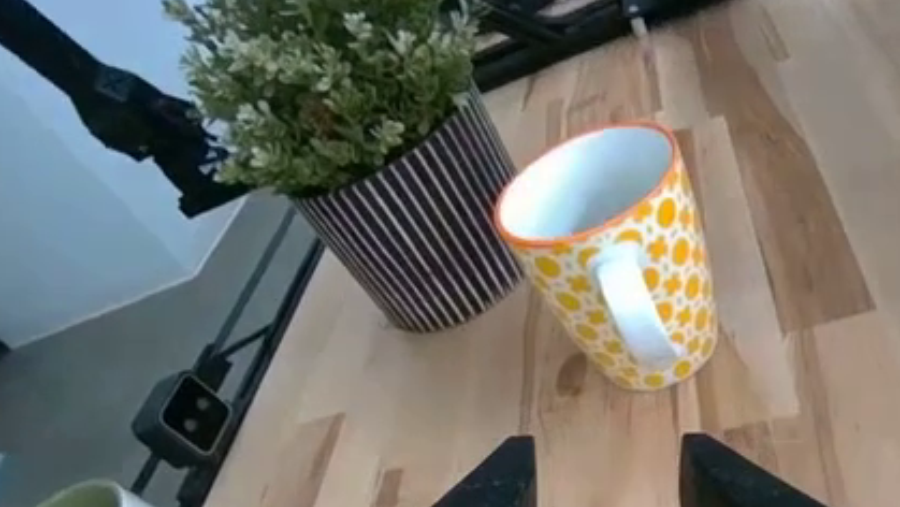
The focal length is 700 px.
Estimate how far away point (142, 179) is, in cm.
288.6
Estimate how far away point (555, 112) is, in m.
0.62
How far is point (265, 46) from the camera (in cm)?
33.6
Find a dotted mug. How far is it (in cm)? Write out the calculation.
Position in the image: (593, 190)
Edges: (573, 138), (648, 389)
Span in pixels = sqrt((648 - 573)^2 + (389 - 138)^2) = 262 px
Physical span: about 12.6 cm
Distance = focal length * physical span / span in pixels = 700 * 12.6 / 262 = 33.7 cm
